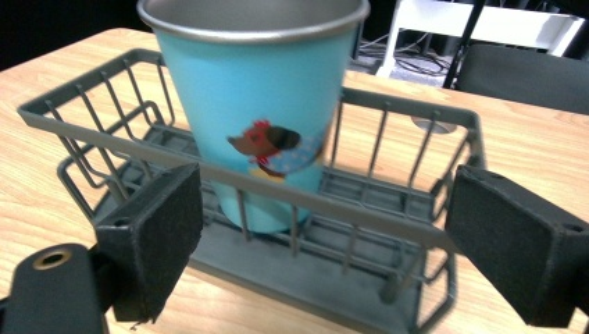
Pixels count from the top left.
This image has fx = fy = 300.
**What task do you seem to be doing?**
Placing a cup in a basket or picking it up.

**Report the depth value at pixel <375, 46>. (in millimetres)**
2048 mm

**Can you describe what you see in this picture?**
A light blue cup with a metal rim and a cartoon dog on it stands in a grey wire basket on a wooden table, with dark gripper fingers on both sides.

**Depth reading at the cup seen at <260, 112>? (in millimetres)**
109 mm

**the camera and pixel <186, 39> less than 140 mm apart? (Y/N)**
Y

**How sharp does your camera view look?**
Slightly blurry and grainy.

